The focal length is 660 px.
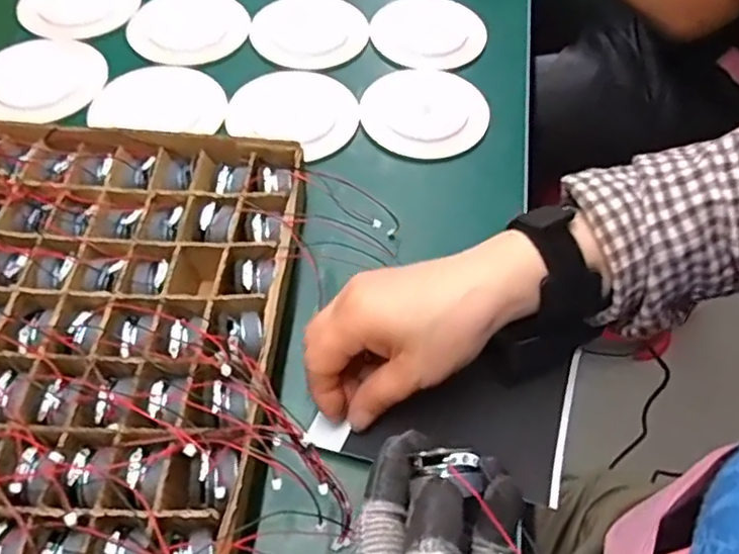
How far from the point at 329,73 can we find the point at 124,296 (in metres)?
0.272

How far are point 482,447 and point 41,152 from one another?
0.343 metres

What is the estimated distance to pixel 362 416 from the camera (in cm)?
36.7

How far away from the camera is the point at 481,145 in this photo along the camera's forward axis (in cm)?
51.2

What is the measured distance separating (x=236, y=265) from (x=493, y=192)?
8.30 inches

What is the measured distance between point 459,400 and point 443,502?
0.341 feet

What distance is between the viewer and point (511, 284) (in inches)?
13.30

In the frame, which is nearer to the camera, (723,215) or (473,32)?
(723,215)

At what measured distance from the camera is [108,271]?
0.404m

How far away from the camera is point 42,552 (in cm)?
31.6

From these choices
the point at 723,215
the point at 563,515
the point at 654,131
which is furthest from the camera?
the point at 654,131

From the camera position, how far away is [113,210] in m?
0.430

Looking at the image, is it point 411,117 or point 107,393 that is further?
point 411,117

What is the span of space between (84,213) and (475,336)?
10.10 inches

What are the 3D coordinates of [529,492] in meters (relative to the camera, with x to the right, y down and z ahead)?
(0.085, 0.115, 0.348)

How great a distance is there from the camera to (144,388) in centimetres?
35.5

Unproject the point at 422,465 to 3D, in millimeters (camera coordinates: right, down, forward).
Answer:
(25, 88, 308)

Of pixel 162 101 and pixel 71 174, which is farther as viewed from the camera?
pixel 162 101

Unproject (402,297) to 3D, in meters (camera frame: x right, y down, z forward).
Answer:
(0.018, 0.011, 0.344)

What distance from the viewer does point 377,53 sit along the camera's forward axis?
57.5 centimetres

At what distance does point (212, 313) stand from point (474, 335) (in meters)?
0.150

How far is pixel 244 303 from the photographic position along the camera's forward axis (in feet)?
1.276

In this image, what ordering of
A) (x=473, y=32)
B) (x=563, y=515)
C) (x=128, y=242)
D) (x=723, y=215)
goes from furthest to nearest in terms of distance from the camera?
(x=473, y=32) → (x=563, y=515) → (x=128, y=242) → (x=723, y=215)
